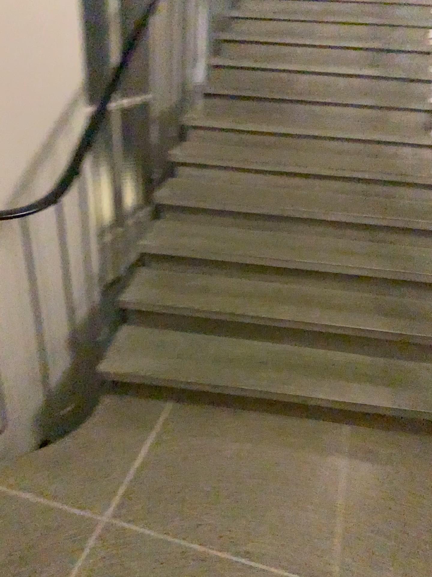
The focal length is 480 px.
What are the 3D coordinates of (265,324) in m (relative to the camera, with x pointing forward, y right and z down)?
(2.23, 0.23, 0.20)

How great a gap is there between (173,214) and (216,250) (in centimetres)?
37

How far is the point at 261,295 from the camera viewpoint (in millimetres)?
2293

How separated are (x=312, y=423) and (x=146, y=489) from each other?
0.73 meters

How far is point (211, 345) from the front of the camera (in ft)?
7.19

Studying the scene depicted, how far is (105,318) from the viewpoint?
2.68 meters

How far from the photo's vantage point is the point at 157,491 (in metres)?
1.64

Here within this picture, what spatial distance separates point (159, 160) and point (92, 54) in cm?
125

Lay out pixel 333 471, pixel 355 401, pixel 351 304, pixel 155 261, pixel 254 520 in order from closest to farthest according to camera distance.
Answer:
pixel 254 520
pixel 333 471
pixel 355 401
pixel 351 304
pixel 155 261

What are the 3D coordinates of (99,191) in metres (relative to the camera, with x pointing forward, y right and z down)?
(2.00, -0.48, -0.38)

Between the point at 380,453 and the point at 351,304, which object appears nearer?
the point at 380,453

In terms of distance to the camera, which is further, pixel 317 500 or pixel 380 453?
pixel 380 453

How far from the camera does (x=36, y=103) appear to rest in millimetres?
1952

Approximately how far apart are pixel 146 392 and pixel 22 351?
1.92 ft

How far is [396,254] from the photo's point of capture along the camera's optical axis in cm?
240

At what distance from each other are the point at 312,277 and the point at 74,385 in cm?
146

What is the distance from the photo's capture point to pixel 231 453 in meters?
1.82

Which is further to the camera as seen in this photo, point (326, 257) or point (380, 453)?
point (326, 257)

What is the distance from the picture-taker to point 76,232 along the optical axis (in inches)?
91.9

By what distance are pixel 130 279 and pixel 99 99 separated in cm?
103

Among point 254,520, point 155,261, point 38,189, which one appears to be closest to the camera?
point 254,520

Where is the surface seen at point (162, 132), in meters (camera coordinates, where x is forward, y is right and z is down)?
(3.70, -0.41, -1.15)

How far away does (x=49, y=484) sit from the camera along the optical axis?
1.64 meters
